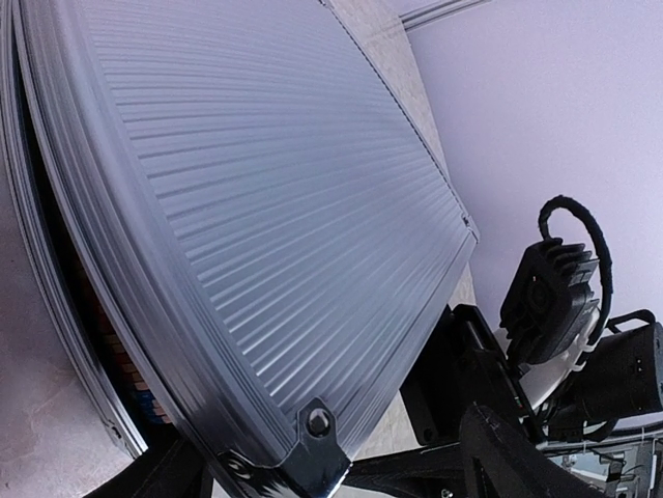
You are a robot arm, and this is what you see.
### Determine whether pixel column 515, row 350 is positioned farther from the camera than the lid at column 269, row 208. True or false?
true

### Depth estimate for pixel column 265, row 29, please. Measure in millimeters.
It's 144 mm away.

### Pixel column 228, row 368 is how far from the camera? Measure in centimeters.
Maybe 6.7 cm.

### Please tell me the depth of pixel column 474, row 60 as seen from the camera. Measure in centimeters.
Maybe 67.1 cm.

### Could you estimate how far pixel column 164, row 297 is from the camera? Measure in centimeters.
I'd estimate 6.4 cm.

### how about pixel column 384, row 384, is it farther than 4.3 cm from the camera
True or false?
true

